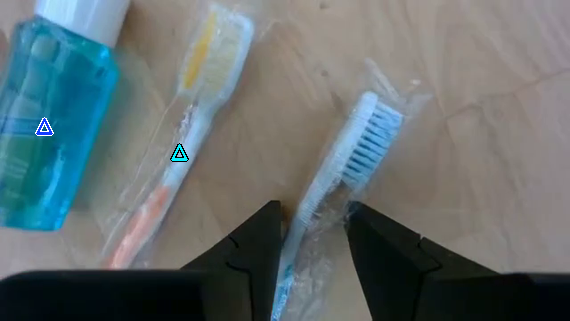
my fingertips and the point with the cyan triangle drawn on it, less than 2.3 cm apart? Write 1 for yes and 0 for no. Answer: 0
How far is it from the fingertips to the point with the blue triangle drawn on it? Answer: 9.6 cm
